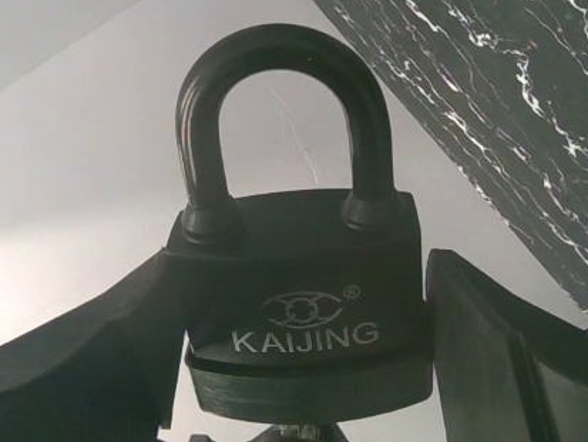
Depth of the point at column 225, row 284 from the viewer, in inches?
5.3 inches.
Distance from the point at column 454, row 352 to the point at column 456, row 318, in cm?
0.8 centimetres.
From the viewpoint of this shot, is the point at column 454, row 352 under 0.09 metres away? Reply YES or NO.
NO.
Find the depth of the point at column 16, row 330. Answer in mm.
805 millimetres.
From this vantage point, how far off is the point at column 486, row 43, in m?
0.509 metres.
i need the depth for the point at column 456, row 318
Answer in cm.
12.2 centimetres.
